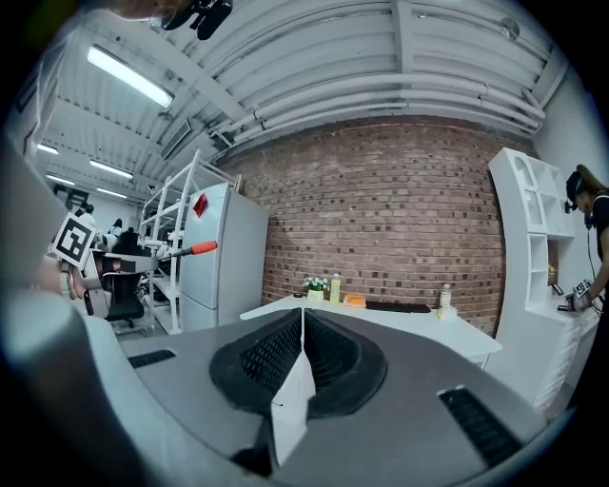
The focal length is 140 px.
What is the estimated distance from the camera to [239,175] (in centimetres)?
158.9

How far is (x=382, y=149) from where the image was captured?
108.0 centimetres

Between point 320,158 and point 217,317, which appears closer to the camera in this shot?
point 217,317

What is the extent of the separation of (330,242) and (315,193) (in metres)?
0.469

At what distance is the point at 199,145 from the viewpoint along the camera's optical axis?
1589 millimetres

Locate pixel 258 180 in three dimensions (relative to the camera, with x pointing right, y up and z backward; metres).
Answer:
(-0.556, 0.715, -1.579)

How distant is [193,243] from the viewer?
91.7 centimetres

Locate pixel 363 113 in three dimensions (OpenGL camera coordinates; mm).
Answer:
(622, 1358, -1176)

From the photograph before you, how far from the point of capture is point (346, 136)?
1227 millimetres

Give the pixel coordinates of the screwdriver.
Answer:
[195,249]

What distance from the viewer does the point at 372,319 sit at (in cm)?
71.9

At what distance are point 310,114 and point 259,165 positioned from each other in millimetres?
833

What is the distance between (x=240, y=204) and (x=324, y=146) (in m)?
1.018

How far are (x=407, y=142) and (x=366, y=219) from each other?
0.857 meters

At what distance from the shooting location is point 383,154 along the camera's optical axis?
1071 millimetres

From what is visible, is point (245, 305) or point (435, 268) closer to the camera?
point (435, 268)

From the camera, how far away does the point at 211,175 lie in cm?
130.0

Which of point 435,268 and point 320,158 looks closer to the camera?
point 435,268
